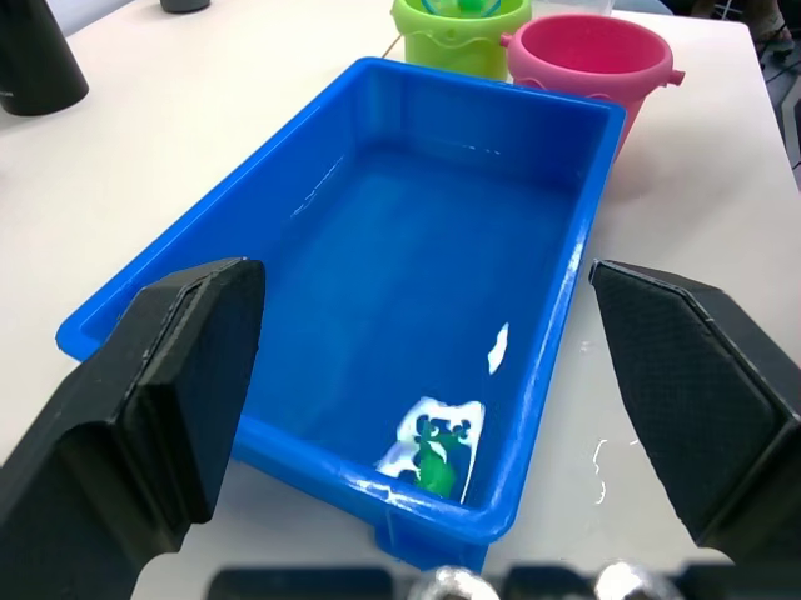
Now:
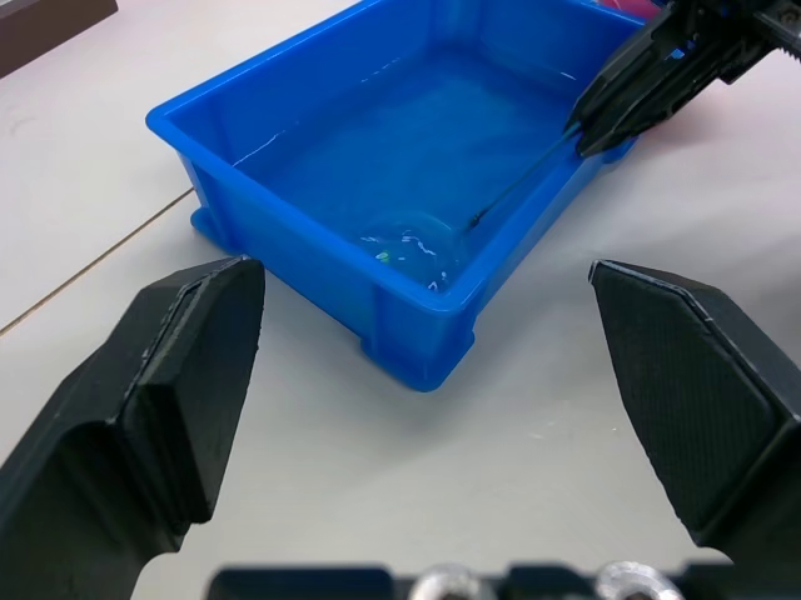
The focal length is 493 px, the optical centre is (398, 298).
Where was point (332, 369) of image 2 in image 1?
[331, 552]
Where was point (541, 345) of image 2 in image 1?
[555, 449]
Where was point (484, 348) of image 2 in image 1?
hidden
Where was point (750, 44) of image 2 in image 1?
moved
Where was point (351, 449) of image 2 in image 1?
out of view
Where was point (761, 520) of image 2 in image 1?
on the gripper
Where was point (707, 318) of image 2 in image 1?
on the gripper
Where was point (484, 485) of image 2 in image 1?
out of view
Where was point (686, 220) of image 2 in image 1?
hidden
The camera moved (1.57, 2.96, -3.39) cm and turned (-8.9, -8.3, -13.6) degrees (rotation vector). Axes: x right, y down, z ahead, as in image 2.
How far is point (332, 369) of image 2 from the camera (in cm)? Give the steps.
Same point in image 1: (331, 552)
Lens distortion: small
Corrected for the turn = (331, 552) rotated by (8.9, 8.3, 13.6) degrees = (360, 446)
Shift in y = 446 - 369 = 77 px
Pixels from centre = 446 - 298 = 148 px
Depth = (focal length × move down - pixels from centre × move ahead) / shift = (493 × 2.96 - 148 × (-3.39)) / 77 = (1459.28 - (-501.72)) / 77 = 1961 / 77 = 25.5 cm
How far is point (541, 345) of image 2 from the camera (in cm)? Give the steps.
Same point in image 1: (555, 449)
Lens distortion: small
Corrected for the turn = (555, 449) rotated by (8.9, 8.3, 13.6) degrees = (597, 416)
Shift in y = 416 - 345 = 71 px
Pixels from centre = 416 - 298 = 118 px
Depth = (focal length × move down - pixels from centre × move ahead) / shift = (493 × 2.96 - 118 × (-3.39)) / 71 = (1459.28 - (-400.02)) / 71 = 1859.3 / 71 = 26.2 cm
